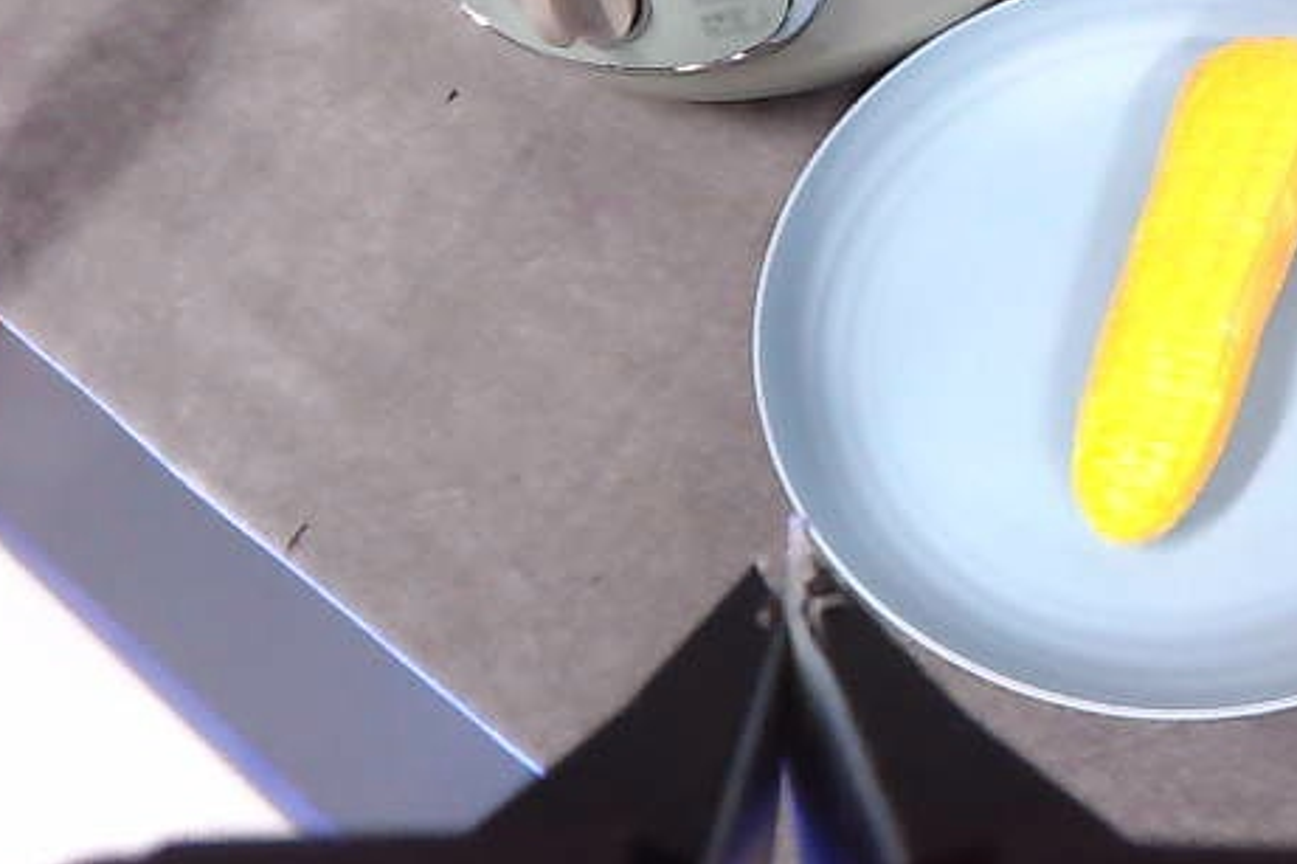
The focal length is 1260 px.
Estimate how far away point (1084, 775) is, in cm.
29.1
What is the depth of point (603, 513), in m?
0.355
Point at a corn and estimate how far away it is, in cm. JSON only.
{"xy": [1259, 128], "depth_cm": 30.0}
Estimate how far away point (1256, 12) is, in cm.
33.9
